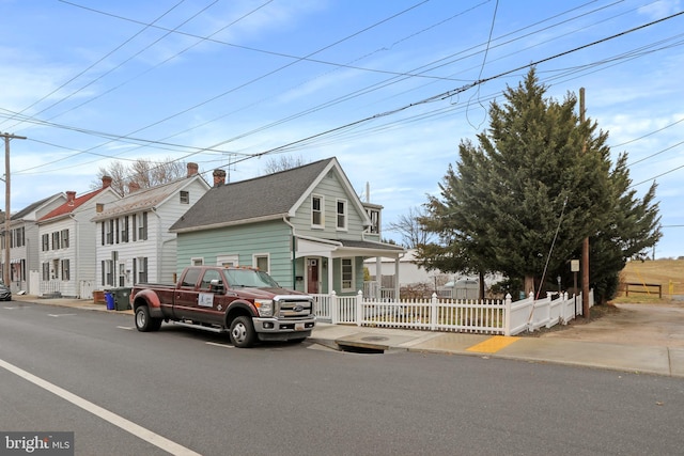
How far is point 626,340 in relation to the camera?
1188 centimetres

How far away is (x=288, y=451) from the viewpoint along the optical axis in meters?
4.72

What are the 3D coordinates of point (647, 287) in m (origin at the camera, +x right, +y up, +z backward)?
(23.71, -4.65, -38.28)

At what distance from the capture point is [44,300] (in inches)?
1222

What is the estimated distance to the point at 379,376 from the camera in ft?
27.0

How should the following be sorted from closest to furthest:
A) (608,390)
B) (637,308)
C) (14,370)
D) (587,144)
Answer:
1. (608,390)
2. (14,370)
3. (587,144)
4. (637,308)

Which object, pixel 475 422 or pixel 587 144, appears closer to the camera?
pixel 475 422

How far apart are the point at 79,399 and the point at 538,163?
1334 centimetres

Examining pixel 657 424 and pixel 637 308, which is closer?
pixel 657 424

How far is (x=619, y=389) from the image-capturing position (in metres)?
7.31

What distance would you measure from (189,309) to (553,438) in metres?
9.97

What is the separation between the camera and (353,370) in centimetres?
880

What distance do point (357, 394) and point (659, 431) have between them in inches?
142

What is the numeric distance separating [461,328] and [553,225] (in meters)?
4.68

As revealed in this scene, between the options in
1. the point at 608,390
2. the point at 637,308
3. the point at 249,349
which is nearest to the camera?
the point at 608,390

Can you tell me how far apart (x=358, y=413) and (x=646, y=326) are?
12.9 meters

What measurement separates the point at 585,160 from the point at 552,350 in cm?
734

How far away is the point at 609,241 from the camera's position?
20.2 meters

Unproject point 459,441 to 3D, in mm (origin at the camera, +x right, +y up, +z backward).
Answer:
(1190, -2173, -5008)

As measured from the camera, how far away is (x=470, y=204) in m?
16.1

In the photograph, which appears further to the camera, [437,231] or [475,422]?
[437,231]

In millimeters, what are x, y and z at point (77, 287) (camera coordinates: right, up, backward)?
(-17567, -3975, -32719)

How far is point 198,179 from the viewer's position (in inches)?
1107
